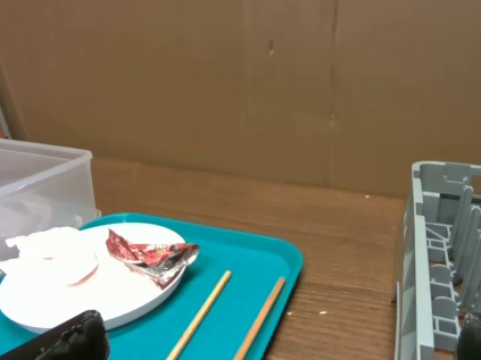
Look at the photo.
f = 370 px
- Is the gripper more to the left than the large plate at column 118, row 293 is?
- no
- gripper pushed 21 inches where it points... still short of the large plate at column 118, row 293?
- no
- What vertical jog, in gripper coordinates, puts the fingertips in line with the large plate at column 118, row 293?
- 7.0 inches down
